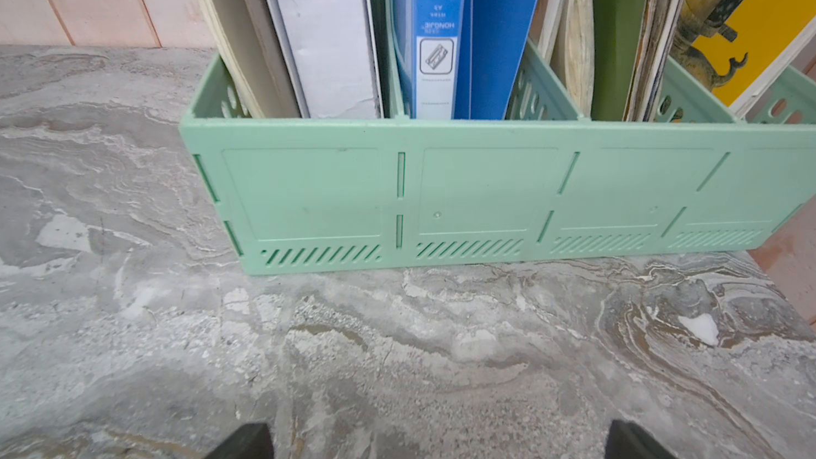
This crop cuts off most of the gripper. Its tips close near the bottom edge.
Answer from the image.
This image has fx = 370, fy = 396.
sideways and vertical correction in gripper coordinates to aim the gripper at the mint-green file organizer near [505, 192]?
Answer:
right by 3.0 centimetres, up by 2.3 centimetres
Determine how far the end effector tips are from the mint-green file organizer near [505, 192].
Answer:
11.4 centimetres
